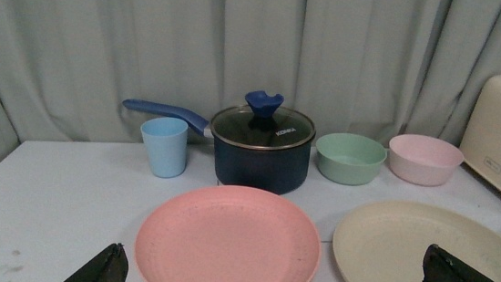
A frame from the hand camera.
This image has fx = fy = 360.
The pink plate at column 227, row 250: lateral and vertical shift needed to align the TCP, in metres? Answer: Translate 0.017 m left and 0.255 m down.
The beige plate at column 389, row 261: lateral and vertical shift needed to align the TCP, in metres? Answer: Translate 0.182 m right and 0.249 m down.
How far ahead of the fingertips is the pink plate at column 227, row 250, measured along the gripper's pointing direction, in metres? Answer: The pink plate at column 227, row 250: 0.278 m.
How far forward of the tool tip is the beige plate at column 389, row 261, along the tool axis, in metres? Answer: The beige plate at column 389, row 261: 0.251 m.
